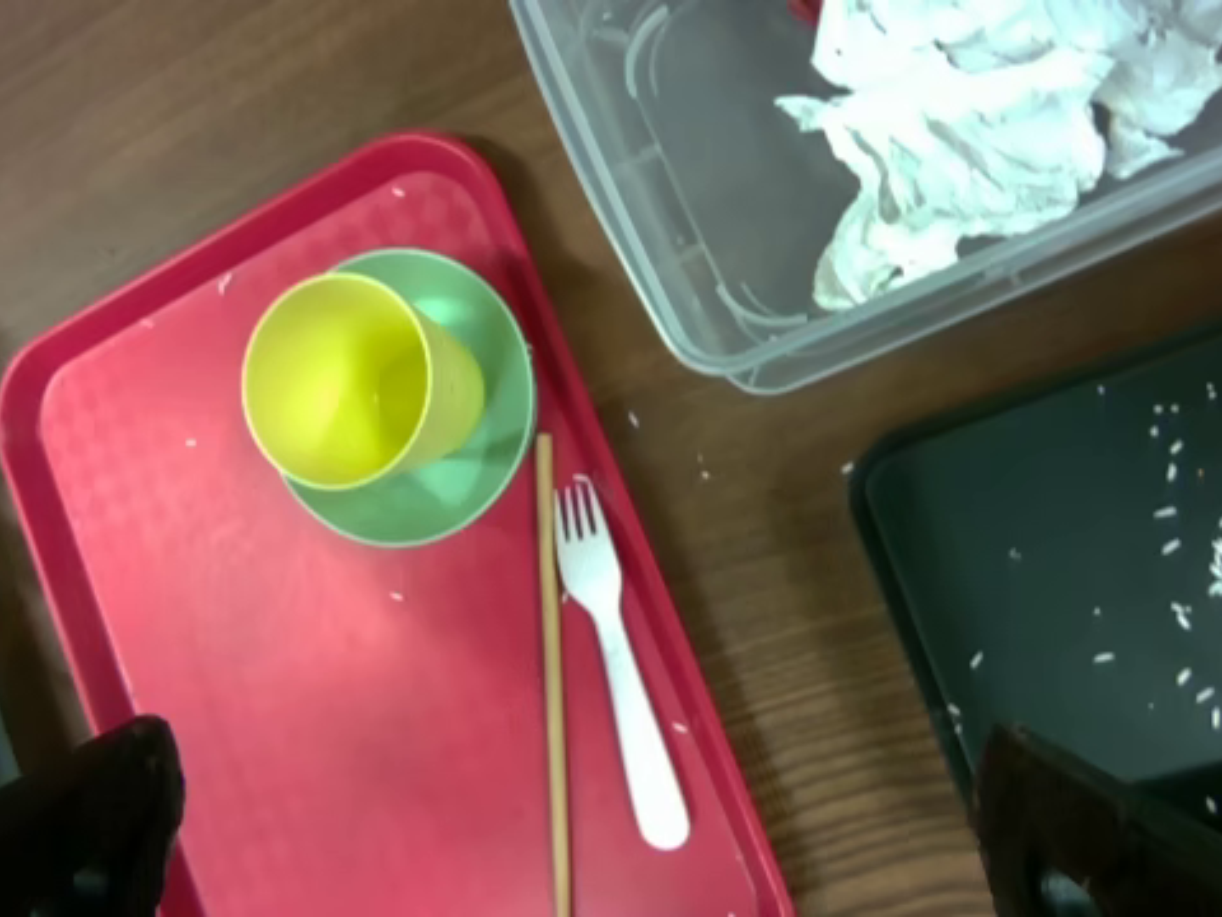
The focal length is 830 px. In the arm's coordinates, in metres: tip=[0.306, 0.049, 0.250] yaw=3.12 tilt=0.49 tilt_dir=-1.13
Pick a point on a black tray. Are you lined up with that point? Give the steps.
Black tray: at (1009, 495)
Going straight down, the gripper lands at: (720, 544)
Offset right in the picture: about 0.111 m
Offset up in the picture: about 0.022 m
Picture right, in the arm's axes = (cos(yaw), sin(yaw)) = (cos(3.12), sin(3.12)) = (-1.000, 0.022)
Picture up, in the arm's axes = (-sin(yaw), cos(yaw)) = (-0.022, -1.000)
Move = offset right * picture right + offset up * picture up = 0.111 * (-1.000, 0.022) + 0.022 * (-0.022, -1.000) = (-0.111, -0.020) m
Target = tip + move = (0.306, 0.049) + (-0.111, -0.020) = (0.195, 0.029) m
Distance to move = sqrt((-0.111)^2 + (-0.020)^2) = 0.113 m
Lined up (within 0.02 m)? 0.113 >= 0.02, so no
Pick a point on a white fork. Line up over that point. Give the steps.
White fork: at (591, 574)
Going straight down, the gripper lands at: (720, 544)
Offset right in the picture: about -0.054 m
Offset up in the picture: about -0.014 m
Picture right, in the arm's axes = (cos(yaw), sin(yaw)) = (cos(3.12), sin(3.12)) = (-1.000, 0.022)
Picture up, in the arm's axes = (-sin(yaw), cos(yaw)) = (-0.022, -1.000)
Move = offset right * picture right + offset up * picture up = -0.054 * (-1.000, 0.022) + (-0.014) * (-0.022, -1.000) = (0.054, 0.013) m
Target = tip + move = (0.306, 0.049) + (0.054, 0.013) = (0.360, 0.062) m
Distance to move = sqrt(0.054^2 + 0.013^2) = 0.056 m
Lined up before the move (within 0.02 m)? 0.056 >= 0.02, so no
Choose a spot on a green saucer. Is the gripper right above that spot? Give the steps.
Green saucer: at (421, 505)
Going straight down, the gripper lands at: (720, 544)
Offset right in the picture: about -0.119 m
Offset up in the picture: about 0.015 m
Picture right, in the arm's axes = (cos(yaw), sin(yaw)) = (cos(3.12), sin(3.12)) = (-1.000, 0.022)
Picture up, in the arm's axes = (-sin(yaw), cos(yaw)) = (-0.022, -1.000)
Move = offset right * picture right + offset up * picture up = -0.119 * (-1.000, 0.022) + 0.015 * (-0.022, -1.000) = (0.119, -0.018) m
Target = tip + move = (0.306, 0.049) + (0.119, -0.018) = (0.425, 0.031) m
Distance to move = sqrt(0.119^2 + (-0.018)^2) = 0.120 m
Lined up (within 0.02 m)? 0.120 >= 0.02, so no
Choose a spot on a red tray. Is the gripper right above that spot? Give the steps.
Red tray: at (347, 699)
Going straight down, the gripper lands at: (720, 544)
Offset right in the picture: about -0.174 m
Offset up in the picture: about -0.080 m
Picture right, in the arm's axes = (cos(yaw), sin(yaw)) = (cos(3.12), sin(3.12)) = (-1.000, 0.022)
Picture up, in the arm's axes = (-sin(yaw), cos(yaw)) = (-0.022, -1.000)
Move = offset right * picture right + offset up * picture up = -0.174 * (-1.000, 0.022) + (-0.080) * (-0.022, -1.000) = (0.176, 0.076) m
Target = tip + move = (0.306, 0.049) + (0.176, 0.076) = (0.482, 0.125) m
Distance to move = sqrt(0.176^2 + 0.076^2) = 0.192 m
Lined up (within 0.02 m)? 0.192 >= 0.02, so no
